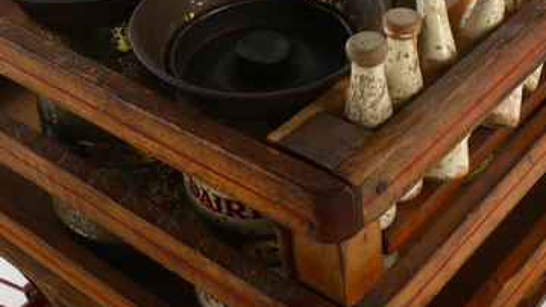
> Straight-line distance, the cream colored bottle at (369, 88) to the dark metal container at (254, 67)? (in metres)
Close to 0.083 m.
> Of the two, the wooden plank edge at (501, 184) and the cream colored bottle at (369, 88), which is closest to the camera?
The cream colored bottle, it seems.
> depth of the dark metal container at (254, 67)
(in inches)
It's about 25.3 in away.
